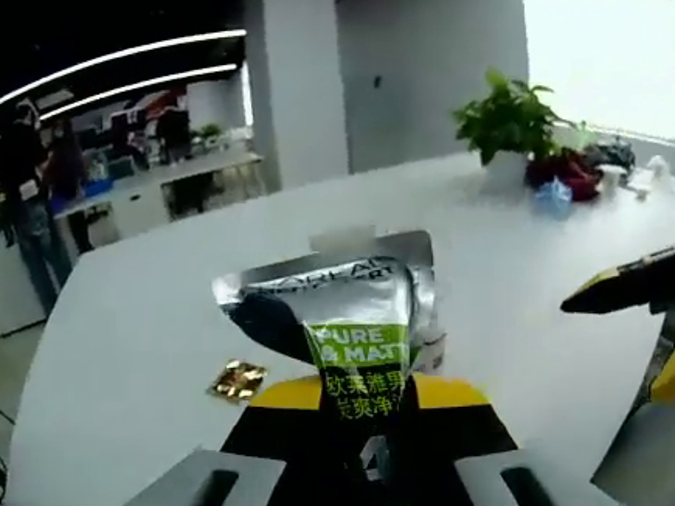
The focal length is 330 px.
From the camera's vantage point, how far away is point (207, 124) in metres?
4.645

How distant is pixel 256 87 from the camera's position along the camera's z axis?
8.552 ft

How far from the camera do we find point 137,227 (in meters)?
1.978

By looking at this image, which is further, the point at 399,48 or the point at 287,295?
the point at 399,48

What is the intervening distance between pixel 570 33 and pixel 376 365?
2.462 m

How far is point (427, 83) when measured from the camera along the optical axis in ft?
8.249

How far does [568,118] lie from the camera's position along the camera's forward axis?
167.1cm

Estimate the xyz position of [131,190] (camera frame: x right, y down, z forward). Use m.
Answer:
(-1.485, -0.426, 1.989)

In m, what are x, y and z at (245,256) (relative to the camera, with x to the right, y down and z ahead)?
(-0.199, 0.010, 0.699)

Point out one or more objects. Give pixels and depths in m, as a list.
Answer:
- white table (140, 320): 0.502 m
- silver-green tube (348, 320): 0.120 m

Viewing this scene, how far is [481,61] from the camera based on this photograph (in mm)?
2028

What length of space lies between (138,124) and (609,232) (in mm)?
4952

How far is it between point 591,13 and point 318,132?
2444mm

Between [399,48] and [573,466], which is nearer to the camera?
[573,466]

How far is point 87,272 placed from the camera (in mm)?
719

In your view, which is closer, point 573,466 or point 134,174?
point 573,466

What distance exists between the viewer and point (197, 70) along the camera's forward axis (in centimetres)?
452.4

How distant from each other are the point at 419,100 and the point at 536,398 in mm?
2864
